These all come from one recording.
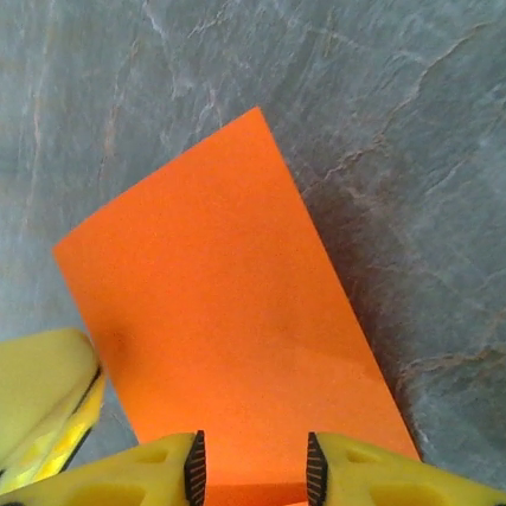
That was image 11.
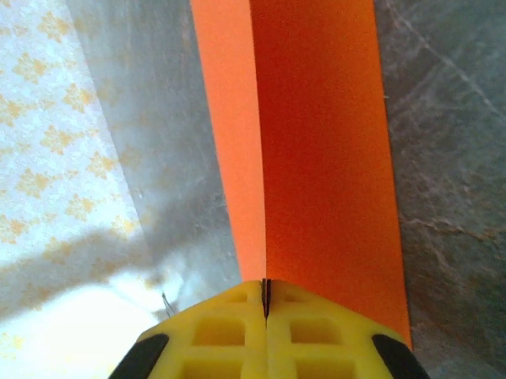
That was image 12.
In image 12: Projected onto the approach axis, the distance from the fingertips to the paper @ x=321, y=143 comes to 1.1 centimetres.
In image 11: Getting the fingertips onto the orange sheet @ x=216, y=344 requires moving 1.1 centimetres to the left, 0.0 centimetres up and 4.0 centimetres forward.
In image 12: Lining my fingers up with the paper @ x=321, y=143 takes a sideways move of 1.3 centimetres to the right.
